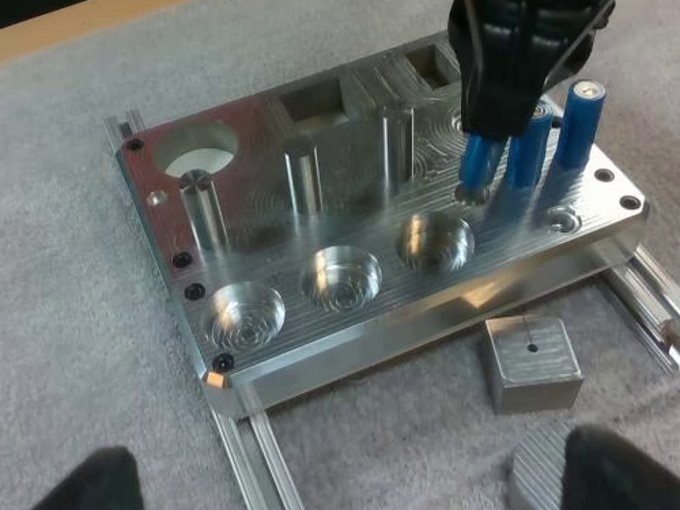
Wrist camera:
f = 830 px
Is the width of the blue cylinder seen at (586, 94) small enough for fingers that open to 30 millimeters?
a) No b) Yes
b
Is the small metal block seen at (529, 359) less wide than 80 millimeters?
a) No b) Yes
b
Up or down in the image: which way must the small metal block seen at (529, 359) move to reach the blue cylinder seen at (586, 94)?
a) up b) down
a
